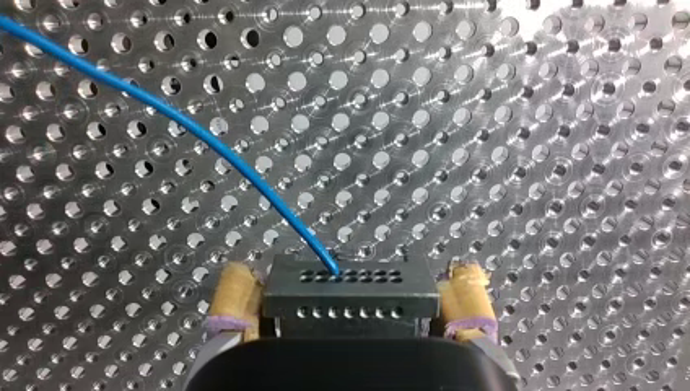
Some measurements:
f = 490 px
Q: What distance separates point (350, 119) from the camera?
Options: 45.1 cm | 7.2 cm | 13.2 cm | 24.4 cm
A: 24.4 cm
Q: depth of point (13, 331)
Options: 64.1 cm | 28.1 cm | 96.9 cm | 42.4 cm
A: 28.1 cm
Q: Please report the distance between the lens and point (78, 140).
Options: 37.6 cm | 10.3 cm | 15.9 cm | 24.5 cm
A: 24.5 cm
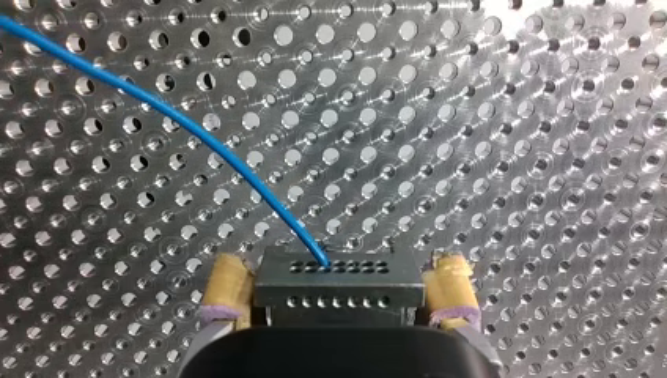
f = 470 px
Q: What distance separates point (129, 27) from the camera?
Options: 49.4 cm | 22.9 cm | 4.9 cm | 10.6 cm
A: 22.9 cm
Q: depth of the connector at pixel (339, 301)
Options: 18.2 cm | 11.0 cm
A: 11.0 cm
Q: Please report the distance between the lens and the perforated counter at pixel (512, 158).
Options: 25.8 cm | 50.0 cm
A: 25.8 cm
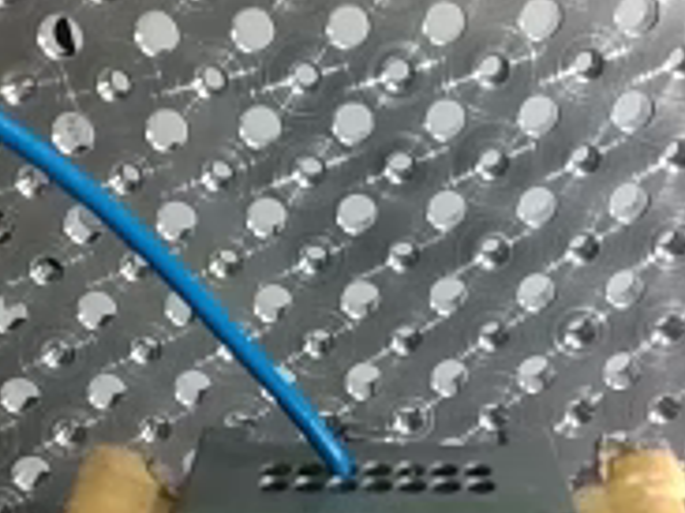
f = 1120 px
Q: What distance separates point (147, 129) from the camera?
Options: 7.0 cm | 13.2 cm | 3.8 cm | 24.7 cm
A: 24.7 cm
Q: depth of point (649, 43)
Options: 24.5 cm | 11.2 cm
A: 24.5 cm
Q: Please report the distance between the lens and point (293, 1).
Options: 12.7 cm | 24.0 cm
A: 24.0 cm
